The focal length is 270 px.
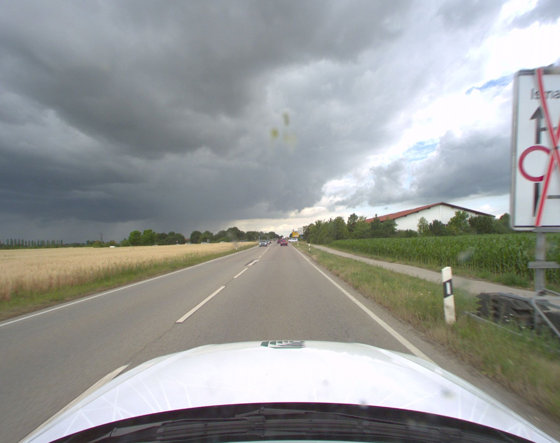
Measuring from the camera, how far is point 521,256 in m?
10.5

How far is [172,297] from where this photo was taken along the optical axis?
7.52 meters

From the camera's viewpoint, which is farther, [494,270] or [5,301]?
[494,270]

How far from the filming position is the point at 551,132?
141 inches

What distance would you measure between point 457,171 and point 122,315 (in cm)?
680

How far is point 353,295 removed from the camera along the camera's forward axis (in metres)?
7.16

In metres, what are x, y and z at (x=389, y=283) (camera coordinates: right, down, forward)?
(2.96, 1.67, 7.21)

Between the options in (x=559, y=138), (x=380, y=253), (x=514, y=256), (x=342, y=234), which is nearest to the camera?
(x=559, y=138)

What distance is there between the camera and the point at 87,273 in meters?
10.8

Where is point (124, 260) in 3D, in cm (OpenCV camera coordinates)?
(-872, 217, 1498)

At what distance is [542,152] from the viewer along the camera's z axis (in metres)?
3.57

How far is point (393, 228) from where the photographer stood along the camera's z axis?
6119cm

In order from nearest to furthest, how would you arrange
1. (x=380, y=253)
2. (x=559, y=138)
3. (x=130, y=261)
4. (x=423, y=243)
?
(x=559, y=138) < (x=130, y=261) < (x=423, y=243) < (x=380, y=253)

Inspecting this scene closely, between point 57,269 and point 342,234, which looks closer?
point 57,269

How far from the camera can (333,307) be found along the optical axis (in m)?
5.91

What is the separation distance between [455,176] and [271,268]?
38.3 ft

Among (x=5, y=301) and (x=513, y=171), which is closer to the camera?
(x=513, y=171)

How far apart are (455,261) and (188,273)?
14268 millimetres

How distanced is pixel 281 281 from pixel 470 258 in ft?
32.5

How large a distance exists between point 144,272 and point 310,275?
8.41 metres

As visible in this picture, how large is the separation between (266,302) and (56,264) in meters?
10.7

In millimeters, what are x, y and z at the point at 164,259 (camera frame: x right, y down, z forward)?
(-7885, 2600, 18316)

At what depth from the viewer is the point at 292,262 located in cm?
1789
